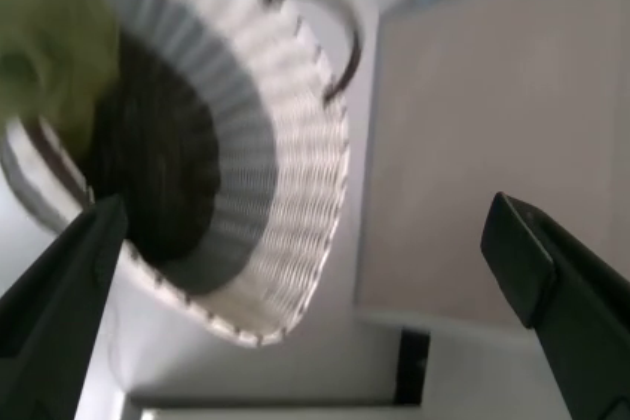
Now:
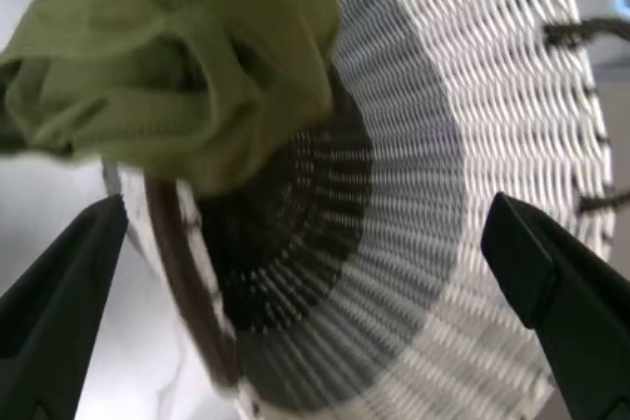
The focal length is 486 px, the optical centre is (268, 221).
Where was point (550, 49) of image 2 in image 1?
[269, 7]
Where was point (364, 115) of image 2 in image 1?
[194, 83]
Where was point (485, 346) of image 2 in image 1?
[303, 211]
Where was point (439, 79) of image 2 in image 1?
[225, 43]
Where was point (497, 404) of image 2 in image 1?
[313, 241]
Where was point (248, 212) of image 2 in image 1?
[136, 184]
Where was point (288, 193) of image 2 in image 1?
[163, 160]
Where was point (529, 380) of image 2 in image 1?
[327, 219]
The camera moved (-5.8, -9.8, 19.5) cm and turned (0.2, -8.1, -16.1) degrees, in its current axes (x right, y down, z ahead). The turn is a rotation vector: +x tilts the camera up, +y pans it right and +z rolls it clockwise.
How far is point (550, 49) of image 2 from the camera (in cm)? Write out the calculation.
Same point in image 1: (269, 7)
Lens distortion: small
Without the rotation = (269, 7) rotated by (-0.2, 8.1, 16.1) degrees = (398, 23)
Parallax in x = 398 - 550 = -152 px
Pixels from centre = 398 - 268 = 130 px
Depth = (focal length × move right - pixels from centre × move ahead) / parallax = (486 × (-5.8) - 130 × 19.5) / (-152) = (-2818.8 - 2535) / (-152) = -5353.8 / (-152) = 35.2 cm
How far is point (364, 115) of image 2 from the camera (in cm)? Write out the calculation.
Same point in image 1: (194, 83)
Lens distortion: small
Without the rotation = (194, 83) rotated by (-0.2, 8.1, 16.1) degrees = (303, 80)
Parallax in x = 303 - 364 = -61 px
Pixels from centre = 303 - 268 = 35 px
Depth = (focal length × move right - pixels from centre × move ahead) / parallax = (486 × (-5.8) - 35 × 19.5) / (-61) = (-2818.8 - 682.5) / (-61) = -3501.3 / (-61) = 57.4 cm
